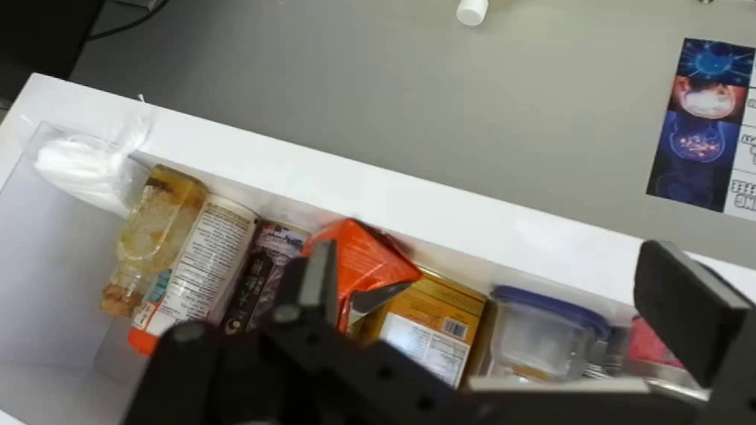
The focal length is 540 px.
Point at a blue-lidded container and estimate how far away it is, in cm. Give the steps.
Location: (547, 330)
Edges: (493, 329), (595, 340)
Size in the image = √((595 - 493)² + (340 - 329)²) = 103 px
Real size ≈ 6.7 cm
Depth = focal length · real size / size in the image = 540 · 6.7 / 103 = 35.1 cm
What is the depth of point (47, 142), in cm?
45.6
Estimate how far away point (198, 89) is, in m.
0.705
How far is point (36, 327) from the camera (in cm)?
51.4
